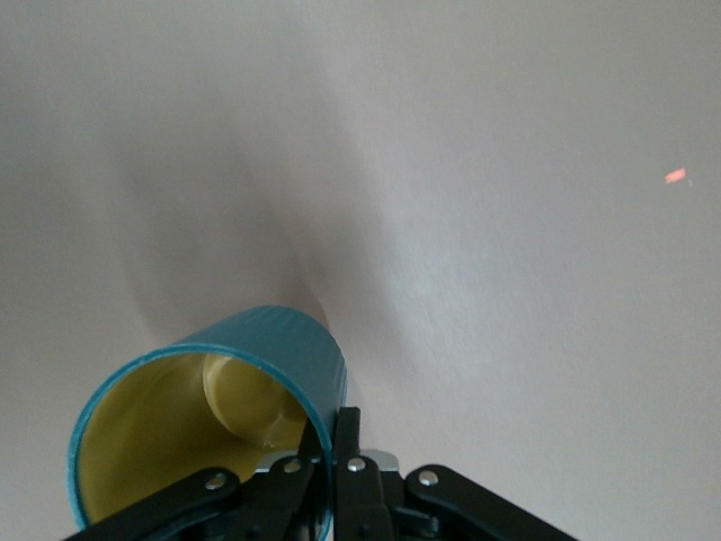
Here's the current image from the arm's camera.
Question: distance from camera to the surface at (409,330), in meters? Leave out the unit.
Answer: 0.25

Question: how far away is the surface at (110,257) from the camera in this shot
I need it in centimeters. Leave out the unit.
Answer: 24

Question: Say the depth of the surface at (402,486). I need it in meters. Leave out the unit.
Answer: 0.11

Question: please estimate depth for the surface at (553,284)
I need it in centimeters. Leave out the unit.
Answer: 25

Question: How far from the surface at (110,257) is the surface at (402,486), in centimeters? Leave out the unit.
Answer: 21

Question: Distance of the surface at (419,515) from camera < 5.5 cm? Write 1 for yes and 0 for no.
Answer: 0

